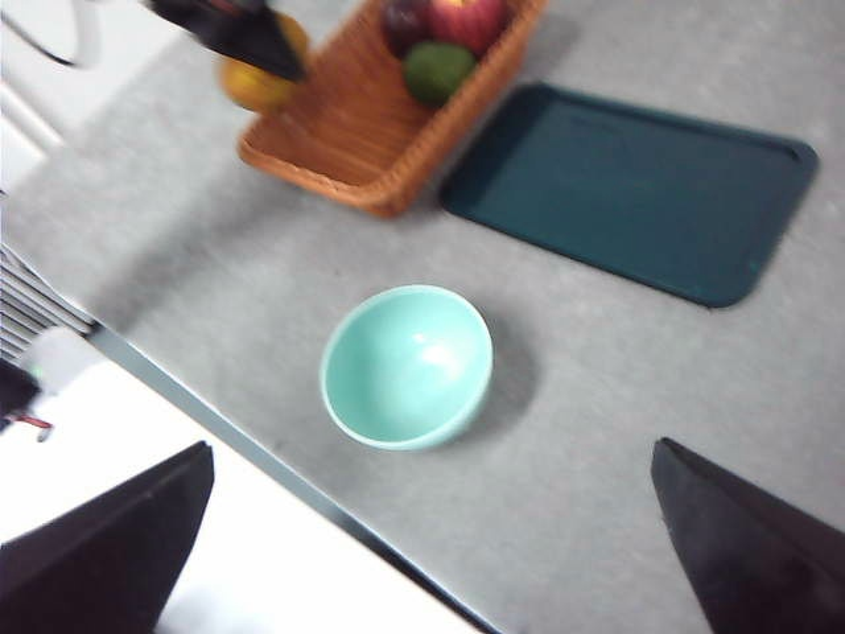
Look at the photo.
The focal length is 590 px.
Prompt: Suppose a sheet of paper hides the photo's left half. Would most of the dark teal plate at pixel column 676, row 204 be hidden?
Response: No.

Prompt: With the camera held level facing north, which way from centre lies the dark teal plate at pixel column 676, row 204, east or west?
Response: East.

